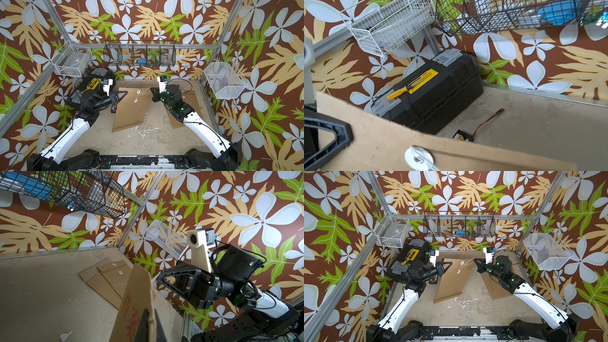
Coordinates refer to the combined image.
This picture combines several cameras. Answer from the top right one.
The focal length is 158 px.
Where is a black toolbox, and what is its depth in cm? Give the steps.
Pixel: (437, 93)
Edge pixels: (413, 71), (448, 122)
Size in the image = sqrt((448 - 413)^2 + (122 - 71)^2) = 62 px
Physical size: about 23.5 cm
Distance from the camera = focal length * physical size / size in the image = 158 * 23.5 / 62 = 59.9 cm
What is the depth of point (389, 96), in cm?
53.5
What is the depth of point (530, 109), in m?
0.531
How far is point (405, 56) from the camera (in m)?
0.715
